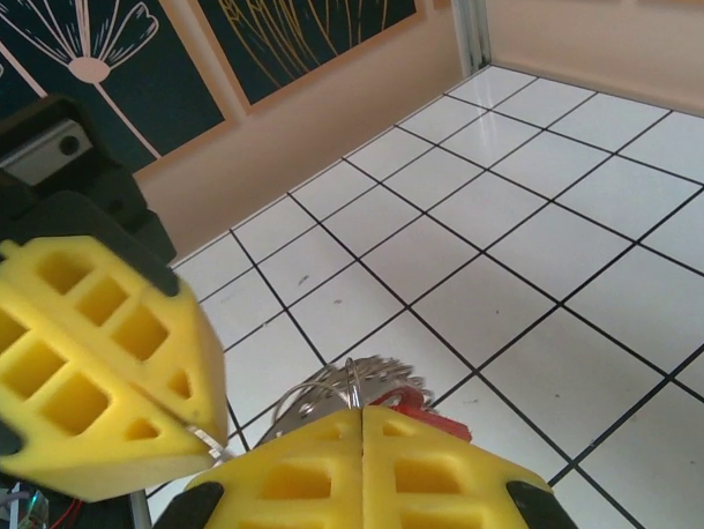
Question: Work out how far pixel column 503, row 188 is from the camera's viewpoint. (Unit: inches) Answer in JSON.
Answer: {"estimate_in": 21.1}

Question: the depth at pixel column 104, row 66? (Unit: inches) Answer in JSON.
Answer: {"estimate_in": 21.8}

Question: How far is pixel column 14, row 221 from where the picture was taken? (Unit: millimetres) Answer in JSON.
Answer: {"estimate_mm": 107}

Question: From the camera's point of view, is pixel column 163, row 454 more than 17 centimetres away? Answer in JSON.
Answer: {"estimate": false}

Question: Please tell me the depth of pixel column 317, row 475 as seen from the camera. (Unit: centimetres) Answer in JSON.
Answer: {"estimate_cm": 7.1}

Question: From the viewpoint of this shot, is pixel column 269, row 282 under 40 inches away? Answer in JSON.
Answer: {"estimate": true}

